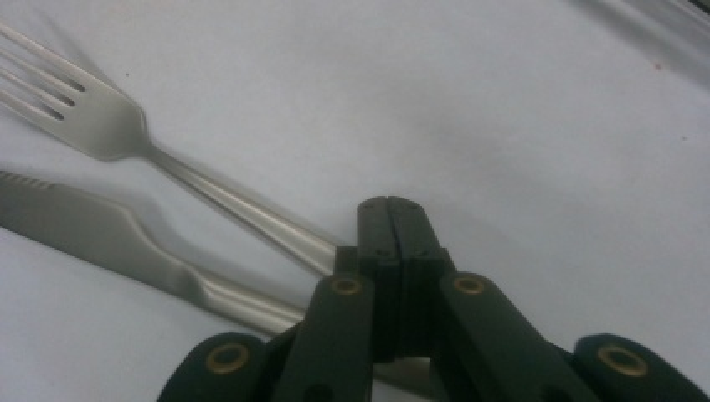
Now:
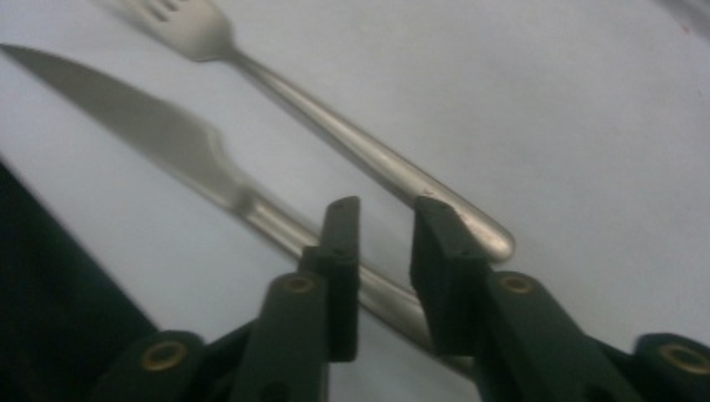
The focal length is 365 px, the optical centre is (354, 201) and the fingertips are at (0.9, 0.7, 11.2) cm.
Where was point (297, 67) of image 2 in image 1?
[223, 157]
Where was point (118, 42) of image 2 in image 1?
[12, 148]
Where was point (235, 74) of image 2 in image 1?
[152, 171]
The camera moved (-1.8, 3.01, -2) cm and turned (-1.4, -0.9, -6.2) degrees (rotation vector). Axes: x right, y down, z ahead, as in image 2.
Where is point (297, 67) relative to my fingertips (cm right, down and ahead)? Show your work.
Same point in image 1: (223, 157)
Lens distortion: small
Corrected for the turn = (223, 157) rotated by (1.4, 0.9, 6.2) degrees = (235, 135)
Disparity in y = 135 - 67 = 68 px
Pixels from centre = 135 - 201 = -66 px
Depth = (focal length * move down - pixels from centre * move ahead) / disparity = (365 * 3.01 - (-66) * (-2)) / 68 = (1098.65 - 132) / 68 = 966.65 / 68 = 14.2 cm
Right of the camera = (x - centre x) * depth / focal length = (297 - 354) * 14.2 / 365 = -2.2 cm
Down from the camera = (y - centre y) * depth / focal length = (67 - 201) * 14.2 / 365 = -5.2 cm
Offset = (right, down, depth) - fingertips = (-2.2, -5.2, 14.2) - (0.9, 0.7, 11.2) = (-3.1, -5.9, 3.0) cm
Would closing now pinch that exact spot? no
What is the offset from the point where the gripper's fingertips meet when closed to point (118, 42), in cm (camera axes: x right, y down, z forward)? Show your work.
Same point in image 1: (12, 148)
Lens distortion: small
Corrected for the turn = (12, 148) rotated by (1.4, 0.9, 6.2) degrees = (29, 104)
Disparity in x = 29 - 118 = -89 px
Pixels from centre = 29 - 354 = -325 px
Depth = (focal length * move right - pixels from centre * move ahead) / disparity = (365 * (-1.8) - (-325) * (-2)) / (-89) = (-657 - 650) / (-89) = -1307 / (-89) = 14.7 cm
Right of the camera = (x - centre x) * depth / focal length = (118 - 354) * 14.7 / 365 = -9.5 cm
Down from the camera = (y - centre y) * depth / focal length = (42 - 201) * 14.7 / 365 = -6.4 cm
Offset = (right, down, depth) - fingertips = (-9.5, -6.4, 14.7) - (0.9, 0.7, 11.2) = (-10.4, -7.1, 3.5) cm
Would closing now pinch that exact spot? no
